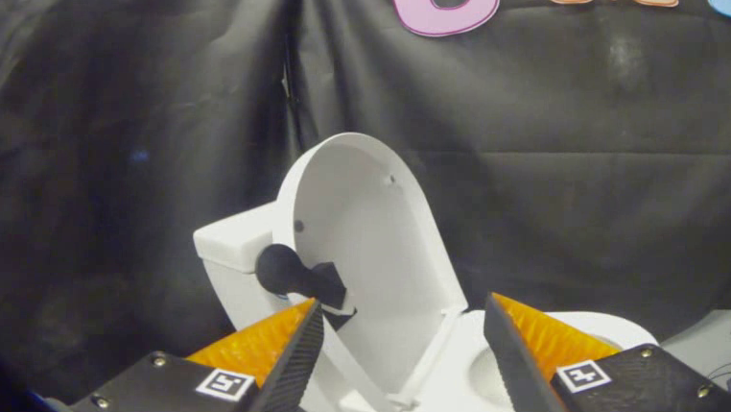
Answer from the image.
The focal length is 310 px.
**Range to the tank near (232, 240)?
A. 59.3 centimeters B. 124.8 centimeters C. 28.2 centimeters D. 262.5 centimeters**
C

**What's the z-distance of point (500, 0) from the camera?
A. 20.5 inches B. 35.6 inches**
A

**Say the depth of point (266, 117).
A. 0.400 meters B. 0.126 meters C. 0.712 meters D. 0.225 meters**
C

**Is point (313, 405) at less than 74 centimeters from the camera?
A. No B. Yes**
B

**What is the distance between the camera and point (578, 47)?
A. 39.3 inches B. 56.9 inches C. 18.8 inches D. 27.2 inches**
C

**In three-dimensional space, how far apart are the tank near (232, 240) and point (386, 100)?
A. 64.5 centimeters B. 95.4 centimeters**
A

